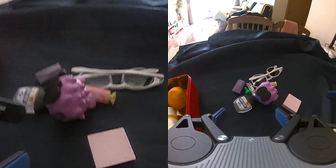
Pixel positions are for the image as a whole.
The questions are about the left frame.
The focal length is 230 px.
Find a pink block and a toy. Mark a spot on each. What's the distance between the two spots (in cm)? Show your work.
Pink block: at (110, 147), depth ≈ 23.4 cm
Toy: at (70, 100), depth ≈ 24.1 cm
Offset in the image plane ≈ 6.4 cm
Depth offset = 24.1 - 23.4 = 0.7 cm
Straight-line distance = √(offset in the image plane² + depth offset²) = √(6.4² + 0.7²) = 6.4 cm
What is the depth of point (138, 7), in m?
0.355
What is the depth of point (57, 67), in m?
0.318
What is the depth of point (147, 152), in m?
0.239
